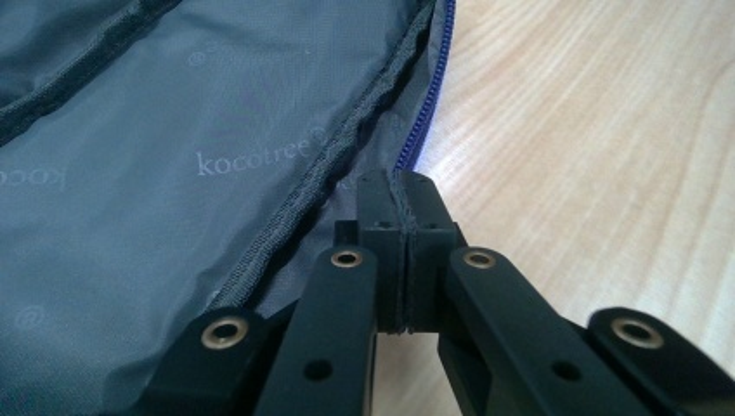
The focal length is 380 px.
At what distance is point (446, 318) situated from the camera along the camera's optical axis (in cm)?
8.2

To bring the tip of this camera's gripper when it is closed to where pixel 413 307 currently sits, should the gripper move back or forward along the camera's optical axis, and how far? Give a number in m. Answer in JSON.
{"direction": "back", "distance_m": 0.027}

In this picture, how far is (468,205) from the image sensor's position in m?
0.130

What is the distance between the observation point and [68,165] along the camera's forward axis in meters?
0.118

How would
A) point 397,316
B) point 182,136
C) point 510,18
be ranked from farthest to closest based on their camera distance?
point 510,18, point 182,136, point 397,316

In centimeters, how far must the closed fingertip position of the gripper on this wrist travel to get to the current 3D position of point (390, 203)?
2.0

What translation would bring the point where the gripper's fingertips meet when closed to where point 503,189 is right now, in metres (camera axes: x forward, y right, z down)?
(0.022, 0.038, -0.009)

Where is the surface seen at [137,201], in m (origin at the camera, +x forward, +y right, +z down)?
(0.115, -0.071, -0.002)

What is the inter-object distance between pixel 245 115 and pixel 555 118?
4.70 inches

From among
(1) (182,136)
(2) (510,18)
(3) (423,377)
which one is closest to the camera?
(3) (423,377)

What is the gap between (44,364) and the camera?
0.304 feet

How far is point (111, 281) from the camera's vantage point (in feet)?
0.335

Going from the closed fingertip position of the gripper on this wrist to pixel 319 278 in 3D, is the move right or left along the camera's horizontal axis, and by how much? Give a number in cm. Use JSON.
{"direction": "left", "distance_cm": 1.9}

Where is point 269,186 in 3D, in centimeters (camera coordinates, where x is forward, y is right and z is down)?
(12.3, -3.2, -0.7)

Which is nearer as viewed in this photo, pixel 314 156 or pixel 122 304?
pixel 122 304

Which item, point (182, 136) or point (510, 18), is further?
point (510, 18)

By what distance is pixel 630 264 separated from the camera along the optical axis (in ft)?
0.413

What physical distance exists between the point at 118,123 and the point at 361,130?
0.084 metres

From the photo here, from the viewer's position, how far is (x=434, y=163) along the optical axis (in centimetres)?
13.5

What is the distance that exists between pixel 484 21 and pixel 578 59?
0.143ft

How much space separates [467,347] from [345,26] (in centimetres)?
13.7

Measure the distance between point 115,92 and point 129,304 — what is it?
0.082 m

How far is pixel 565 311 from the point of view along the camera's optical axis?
0.118 meters

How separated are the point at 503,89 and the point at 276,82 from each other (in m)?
0.091

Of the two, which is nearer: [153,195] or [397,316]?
[397,316]

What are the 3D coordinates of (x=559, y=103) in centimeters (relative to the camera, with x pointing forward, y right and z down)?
(15.1, 7.7, -4.3)

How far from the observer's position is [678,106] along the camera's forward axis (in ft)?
0.508
